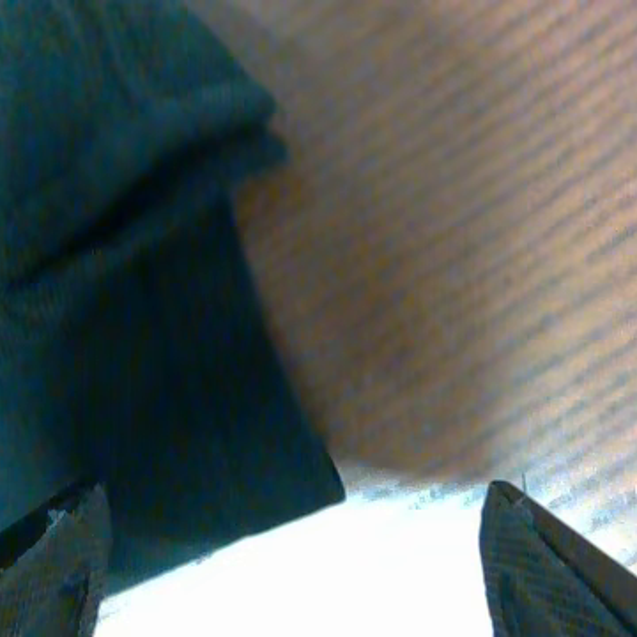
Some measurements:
Input: Horizontal and vertical move so the jaws point at the cloth near (x=4, y=344)?
Output: left: 0.060 metres and up: 0.017 metres
Input: How far ahead, along the approach direction, is the cloth near (x=4, y=344) from the gripper fingers?
Output: about 0.032 metres
